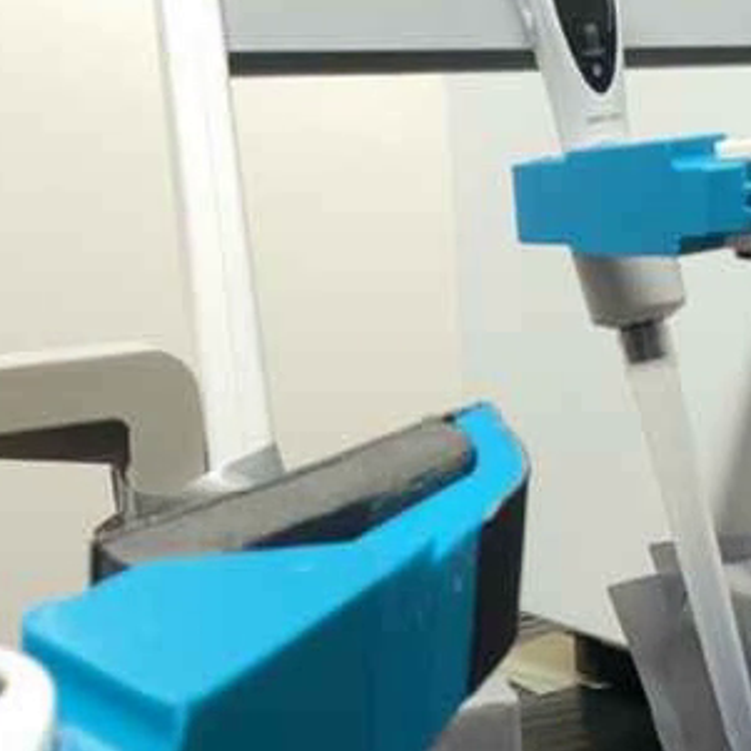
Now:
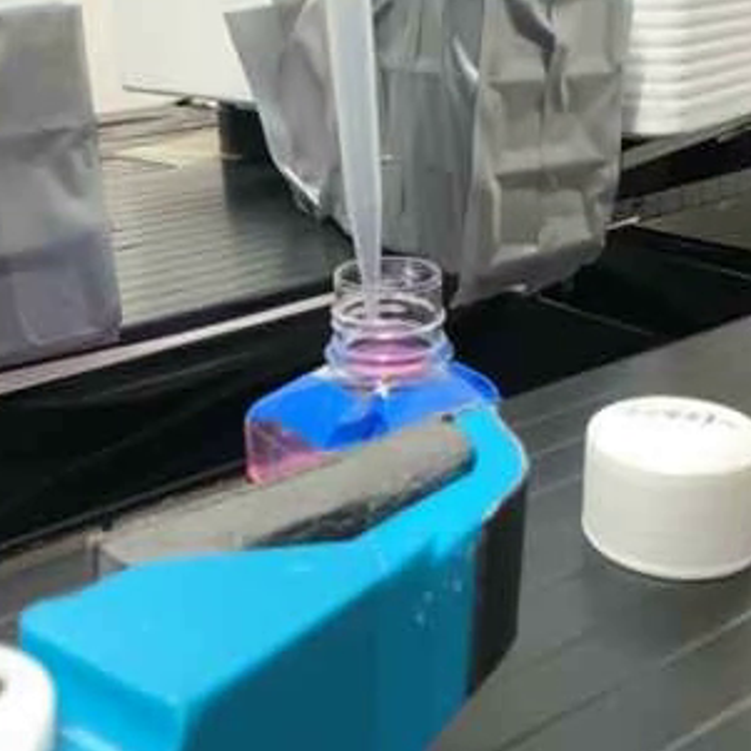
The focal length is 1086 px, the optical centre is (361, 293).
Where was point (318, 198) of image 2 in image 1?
out of view
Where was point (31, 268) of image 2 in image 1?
out of view
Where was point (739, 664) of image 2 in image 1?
out of view
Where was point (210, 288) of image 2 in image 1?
out of view
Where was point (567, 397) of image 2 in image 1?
out of view
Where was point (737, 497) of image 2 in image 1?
out of view
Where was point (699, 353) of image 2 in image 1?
out of view
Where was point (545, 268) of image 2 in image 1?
out of view
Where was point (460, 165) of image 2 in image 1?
out of view
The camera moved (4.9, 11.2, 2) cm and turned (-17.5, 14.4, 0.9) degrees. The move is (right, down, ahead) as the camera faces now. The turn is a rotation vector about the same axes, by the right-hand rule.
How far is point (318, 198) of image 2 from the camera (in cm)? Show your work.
In image 1: out of view, so can't triangulate
Depth ≈ 52.8 cm
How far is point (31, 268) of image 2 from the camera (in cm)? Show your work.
In image 1: out of view, so can't triangulate
Depth ≈ 35.7 cm
